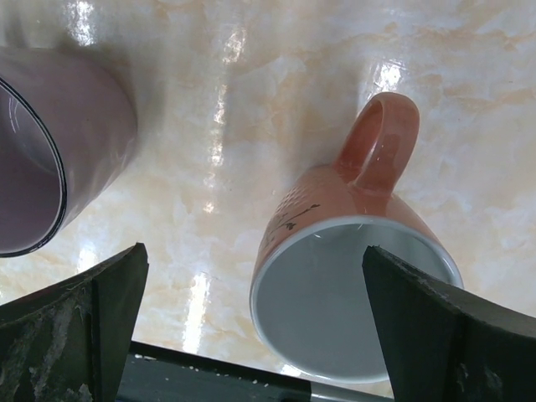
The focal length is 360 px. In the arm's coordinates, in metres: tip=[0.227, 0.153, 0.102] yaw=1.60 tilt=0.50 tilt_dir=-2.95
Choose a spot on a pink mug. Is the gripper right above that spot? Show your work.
Pink mug: pixel (4, 165)
Spot straight below the gripper: (255, 253)
Offset right in the picture: about -0.151 m
Offset up in the picture: about 0.017 m
Picture right, in the arm's axes = (cos(yaw), sin(yaw)) = (cos(1.60), sin(1.60)) = (-0.029, 1.000)
Picture up, in the arm's axes = (-sin(yaw), cos(yaw)) = (-1.000, -0.029)
Move = offset right * picture right + offset up * picture up = -0.151 * (-0.029, 1.000) + 0.017 * (-1.000, -0.029) = (-0.013, -0.151) m
Goal = tip + move = (0.227, 0.153) + (-0.013, -0.151) = (0.214, 0.002) m
Length of the move = sqrt((-0.013)^2 + (-0.151)^2) = 0.152 m
Lined up (within 0.02 m)? 0.152 >= 0.02, so no
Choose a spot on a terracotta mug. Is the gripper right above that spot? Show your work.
Terracotta mug: pixel (342, 213)
Spot straight below the gripper: (255, 253)
Offset right in the picture: about 0.032 m
Offset up in the picture: about 0.025 m
Picture right, in the arm's axes = (cos(yaw), sin(yaw)) = (cos(1.60), sin(1.60)) = (-0.029, 1.000)
Picture up, in the arm's axes = (-sin(yaw), cos(yaw)) = (-1.000, -0.029)
Move = offset right * picture right + offset up * picture up = 0.032 * (-0.029, 1.000) + 0.025 * (-1.000, -0.029) = (-0.026, 0.031) m
Goal = tip + move = (0.227, 0.153) + (-0.026, 0.031) = (0.201, 0.184) m
Length of the move = sqrt((-0.026)^2 + 0.031^2) = 0.040 m
Lined up (within 0.02 m)? 0.040 >= 0.02, so no
